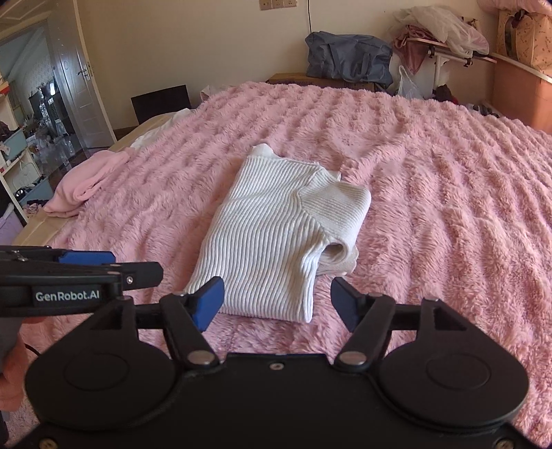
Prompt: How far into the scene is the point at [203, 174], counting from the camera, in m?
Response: 0.482

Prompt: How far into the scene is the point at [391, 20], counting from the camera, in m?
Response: 1.122

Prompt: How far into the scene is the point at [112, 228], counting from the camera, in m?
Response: 0.402

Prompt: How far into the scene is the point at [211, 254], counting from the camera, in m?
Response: 0.305

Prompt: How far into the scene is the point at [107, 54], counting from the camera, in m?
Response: 1.745

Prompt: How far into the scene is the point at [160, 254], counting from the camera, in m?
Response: 0.354

